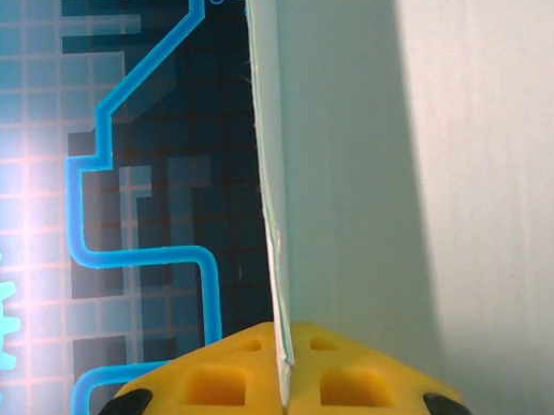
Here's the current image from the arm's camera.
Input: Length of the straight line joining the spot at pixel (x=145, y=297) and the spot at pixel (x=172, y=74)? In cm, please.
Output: 24.1 centimeters
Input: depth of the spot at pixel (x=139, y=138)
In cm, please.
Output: 44.9 centimeters
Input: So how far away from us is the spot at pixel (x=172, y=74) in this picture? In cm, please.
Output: 45.6 centimeters
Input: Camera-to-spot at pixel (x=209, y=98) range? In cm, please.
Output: 45.6 centimeters
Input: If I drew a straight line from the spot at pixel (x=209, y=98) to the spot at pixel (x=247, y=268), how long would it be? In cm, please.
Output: 19.0 centimeters
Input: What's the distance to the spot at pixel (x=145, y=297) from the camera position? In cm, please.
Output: 43.7 centimeters
